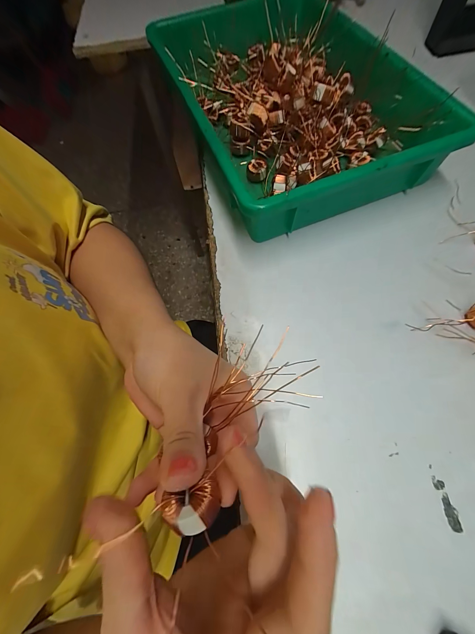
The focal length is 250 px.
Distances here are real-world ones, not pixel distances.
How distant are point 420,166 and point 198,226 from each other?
106.1cm

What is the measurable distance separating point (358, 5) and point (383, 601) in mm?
818

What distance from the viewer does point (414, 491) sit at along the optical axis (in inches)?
6.86

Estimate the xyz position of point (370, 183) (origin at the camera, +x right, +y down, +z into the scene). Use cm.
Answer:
(12.6, -12.6, 24.0)

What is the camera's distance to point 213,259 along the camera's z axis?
27.1 cm

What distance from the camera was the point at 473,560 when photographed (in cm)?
15.6

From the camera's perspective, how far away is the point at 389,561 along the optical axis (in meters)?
0.16

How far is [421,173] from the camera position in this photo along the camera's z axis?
25.3 centimetres

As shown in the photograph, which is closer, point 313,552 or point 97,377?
point 313,552

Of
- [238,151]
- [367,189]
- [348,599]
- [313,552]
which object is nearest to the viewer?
[313,552]

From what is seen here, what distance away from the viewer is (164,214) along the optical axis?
1317mm

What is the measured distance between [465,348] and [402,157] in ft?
0.58

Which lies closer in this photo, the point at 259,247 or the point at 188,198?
the point at 259,247

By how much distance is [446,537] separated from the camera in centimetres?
16.2

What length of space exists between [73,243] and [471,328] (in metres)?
0.38

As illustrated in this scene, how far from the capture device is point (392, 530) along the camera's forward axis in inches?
6.56

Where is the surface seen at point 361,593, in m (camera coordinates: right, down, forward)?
(0.081, 0.181, 0.153)

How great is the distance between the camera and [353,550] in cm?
16.2

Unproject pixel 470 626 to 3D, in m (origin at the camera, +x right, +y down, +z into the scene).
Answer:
(0.145, 0.192, 0.143)

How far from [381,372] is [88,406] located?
248mm

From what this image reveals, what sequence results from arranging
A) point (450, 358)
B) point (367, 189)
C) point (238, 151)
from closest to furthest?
point (450, 358) < point (367, 189) < point (238, 151)

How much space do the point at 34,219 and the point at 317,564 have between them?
0.949 ft

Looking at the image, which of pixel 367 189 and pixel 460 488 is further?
pixel 367 189
